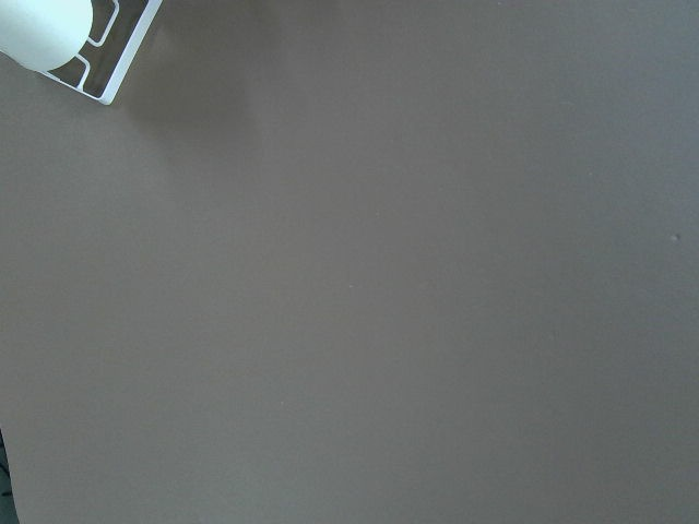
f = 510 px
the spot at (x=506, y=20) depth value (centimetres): 41.5
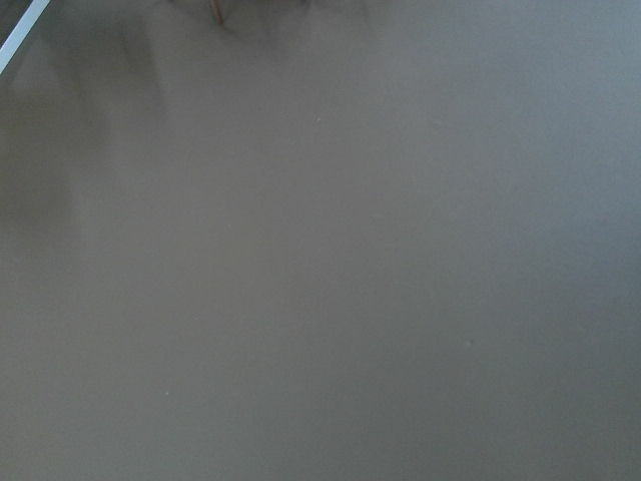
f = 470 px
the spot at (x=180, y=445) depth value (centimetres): 38.5
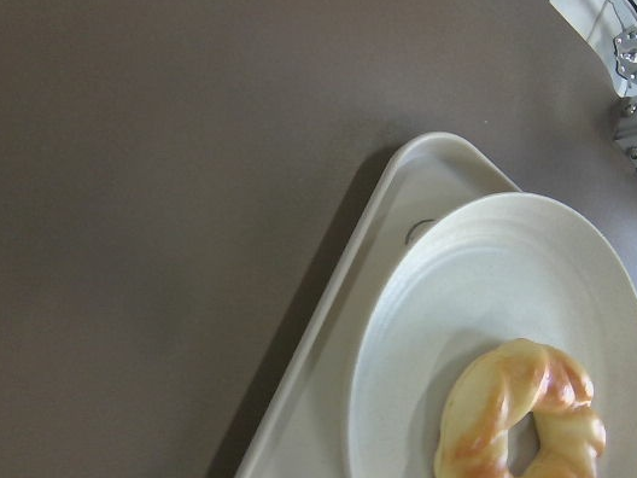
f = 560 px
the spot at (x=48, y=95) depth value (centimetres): 17.6
